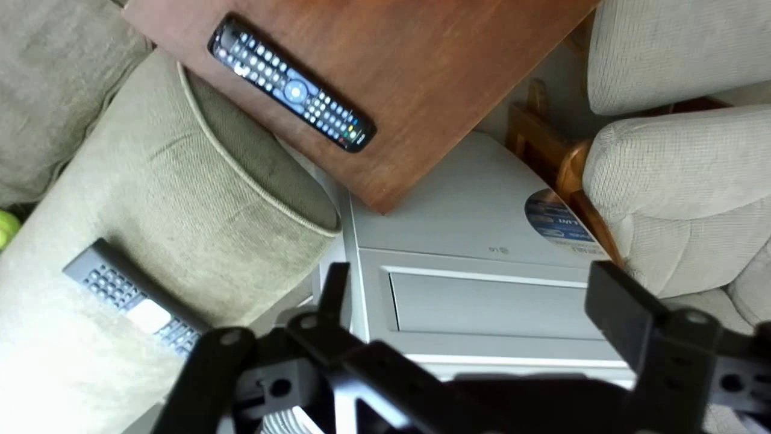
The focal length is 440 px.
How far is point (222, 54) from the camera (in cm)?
47.4
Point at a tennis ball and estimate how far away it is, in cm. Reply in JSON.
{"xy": [9, 222], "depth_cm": 67.4}
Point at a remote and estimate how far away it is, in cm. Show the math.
Location: (242, 47)
Edges: (216, 29), (368, 140)
Size in pixels = √((368 - 216)² + (140 - 29)²) = 188 px
Real size ≈ 20.9 cm
Distance from the camera = focal length · real size / size in pixels = 440 · 20.9 / 188 = 48.9 cm
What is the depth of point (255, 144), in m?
0.507
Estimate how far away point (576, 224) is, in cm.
78.8
